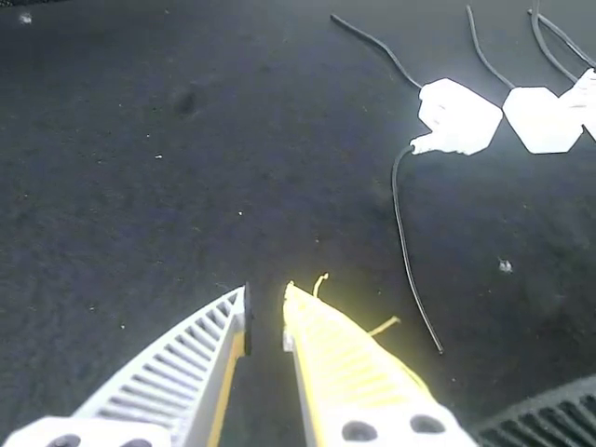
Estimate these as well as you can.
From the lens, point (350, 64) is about 32.2 centimetres away.
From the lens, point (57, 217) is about 22.0 centimetres away.
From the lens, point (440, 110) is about 27.1 centimetres away.
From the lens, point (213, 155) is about 25.5 centimetres away.
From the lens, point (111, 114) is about 26.7 centimetres away.
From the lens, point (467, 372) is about 19.5 centimetres away.
